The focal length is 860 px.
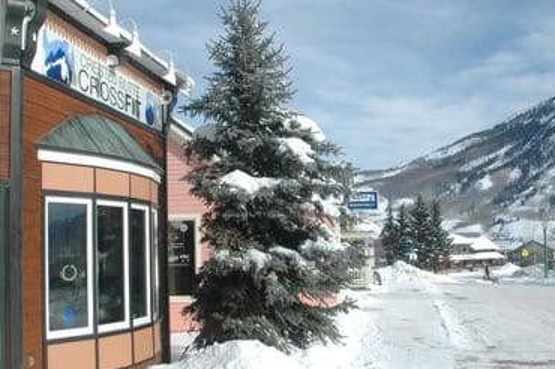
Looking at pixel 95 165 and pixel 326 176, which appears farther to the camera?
pixel 326 176

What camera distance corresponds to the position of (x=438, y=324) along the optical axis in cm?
2296

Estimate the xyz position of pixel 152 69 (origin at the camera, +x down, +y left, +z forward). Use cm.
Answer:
(-183, 199, 1371)

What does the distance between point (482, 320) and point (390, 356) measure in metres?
9.91

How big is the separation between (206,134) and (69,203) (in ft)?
11.5

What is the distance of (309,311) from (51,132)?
5007mm

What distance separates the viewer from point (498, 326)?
2222 cm

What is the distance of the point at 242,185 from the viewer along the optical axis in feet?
40.9

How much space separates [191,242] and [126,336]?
8.27 meters

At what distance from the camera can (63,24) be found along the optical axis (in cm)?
1081

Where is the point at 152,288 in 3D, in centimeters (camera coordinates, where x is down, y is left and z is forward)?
(153, 183, 1260)

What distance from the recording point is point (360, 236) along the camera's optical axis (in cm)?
4600

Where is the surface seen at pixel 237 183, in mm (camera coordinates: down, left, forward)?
(-10, 576, 12479)

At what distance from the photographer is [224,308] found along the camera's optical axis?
499 inches

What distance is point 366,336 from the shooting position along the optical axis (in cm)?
1925

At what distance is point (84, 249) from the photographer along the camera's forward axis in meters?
10.7

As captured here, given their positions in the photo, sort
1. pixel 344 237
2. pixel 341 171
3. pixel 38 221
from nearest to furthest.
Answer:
pixel 38 221 → pixel 341 171 → pixel 344 237

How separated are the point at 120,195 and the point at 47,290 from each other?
1.86 meters

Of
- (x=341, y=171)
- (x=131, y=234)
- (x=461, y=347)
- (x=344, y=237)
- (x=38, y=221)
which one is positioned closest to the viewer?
(x=38, y=221)

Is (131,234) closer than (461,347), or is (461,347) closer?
(131,234)

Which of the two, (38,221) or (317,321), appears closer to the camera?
(38,221)

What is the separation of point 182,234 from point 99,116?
816 centimetres

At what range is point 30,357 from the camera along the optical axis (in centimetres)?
962
